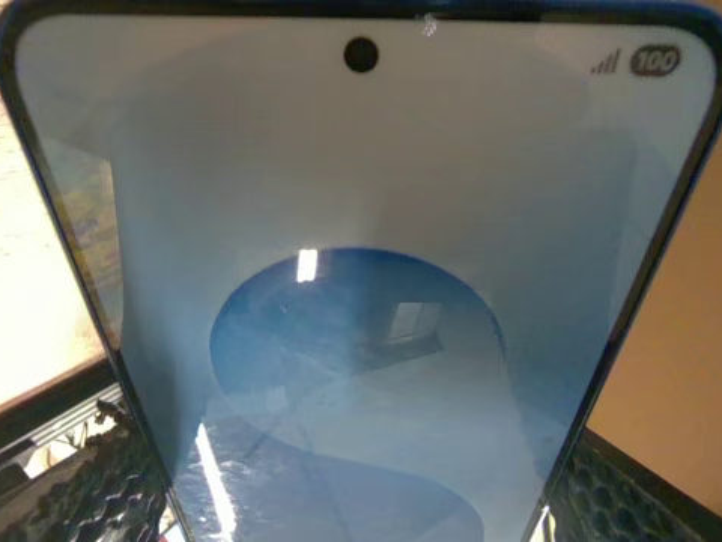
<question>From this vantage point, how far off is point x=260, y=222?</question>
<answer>6.1 cm</answer>
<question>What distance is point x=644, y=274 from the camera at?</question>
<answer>6.3 cm</answer>
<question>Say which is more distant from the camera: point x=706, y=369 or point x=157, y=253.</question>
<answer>Point x=706, y=369</answer>
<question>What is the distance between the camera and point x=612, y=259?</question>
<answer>6.1 cm</answer>
